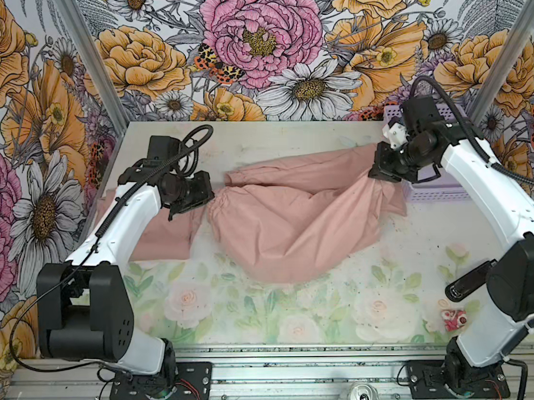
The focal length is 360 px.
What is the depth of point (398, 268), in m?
0.916
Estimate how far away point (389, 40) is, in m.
1.043
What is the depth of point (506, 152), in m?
1.092
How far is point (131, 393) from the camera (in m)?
0.740
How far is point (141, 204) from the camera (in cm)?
56.4
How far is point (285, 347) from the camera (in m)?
0.818
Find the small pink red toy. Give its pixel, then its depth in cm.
(453, 320), 79.7 cm
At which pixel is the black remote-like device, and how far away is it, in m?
(455, 291), 0.870 m
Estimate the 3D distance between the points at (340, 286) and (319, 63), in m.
0.635
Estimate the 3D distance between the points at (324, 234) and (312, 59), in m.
0.534
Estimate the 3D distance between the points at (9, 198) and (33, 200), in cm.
7.4
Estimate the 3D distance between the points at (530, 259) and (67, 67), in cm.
107.6
